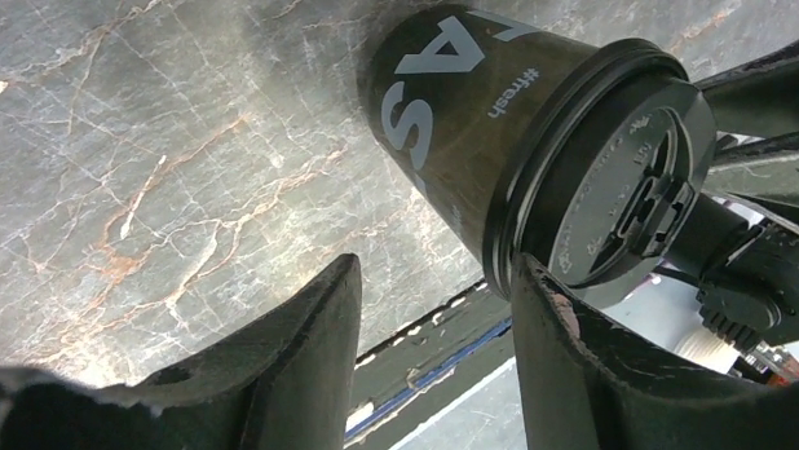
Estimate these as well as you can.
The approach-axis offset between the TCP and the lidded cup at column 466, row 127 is 39 mm.
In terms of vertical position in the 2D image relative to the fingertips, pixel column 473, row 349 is further down.
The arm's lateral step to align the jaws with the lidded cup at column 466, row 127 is 10 mm right.
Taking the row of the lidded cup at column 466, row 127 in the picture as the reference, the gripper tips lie below it.
